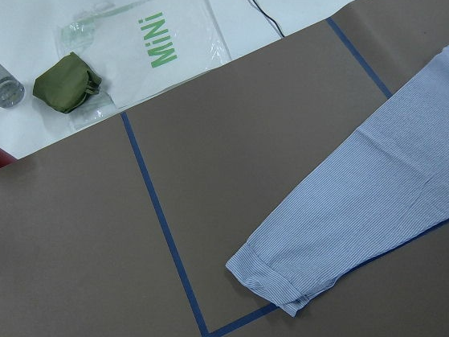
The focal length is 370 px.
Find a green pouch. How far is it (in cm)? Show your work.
Pixel: (70, 82)
Opposite edges: (46, 102), (89, 68)
Span in the image = √((89 - 46)² + (102 - 68)²) = 55 px
Physical span ≈ 11.1 cm
Depth = focal length · physical span / span in the image = 370 · 11.1 / 55 = 74.7 cm
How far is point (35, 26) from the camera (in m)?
0.92
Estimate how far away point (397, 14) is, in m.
0.65
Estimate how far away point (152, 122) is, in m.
0.63
